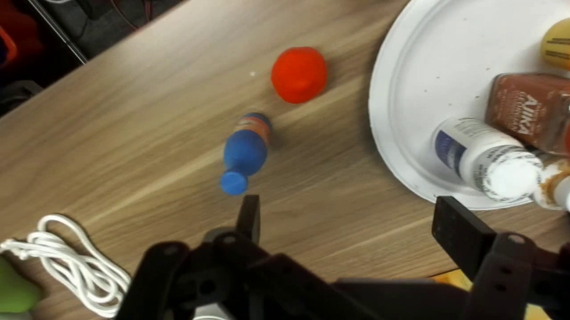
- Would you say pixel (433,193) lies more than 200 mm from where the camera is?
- Yes.
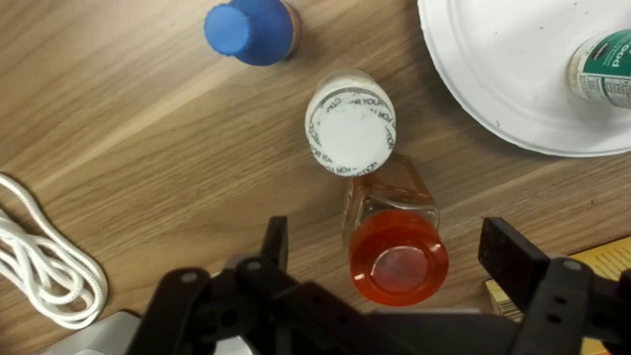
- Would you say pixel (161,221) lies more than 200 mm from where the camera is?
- Yes.
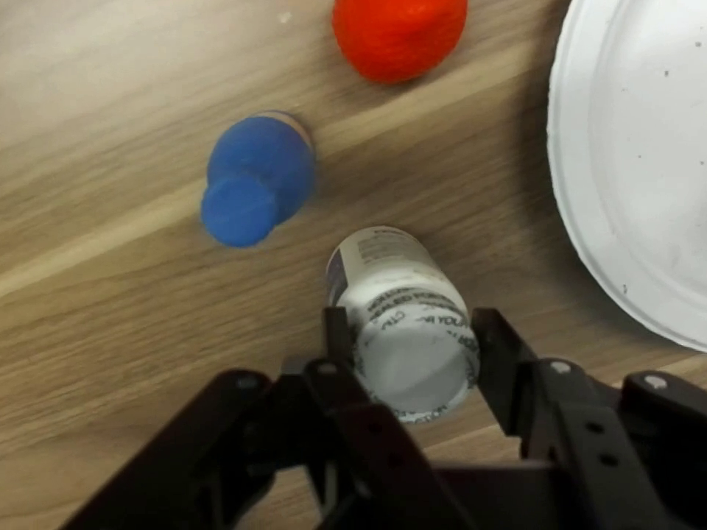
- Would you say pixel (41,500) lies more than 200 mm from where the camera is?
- Yes.
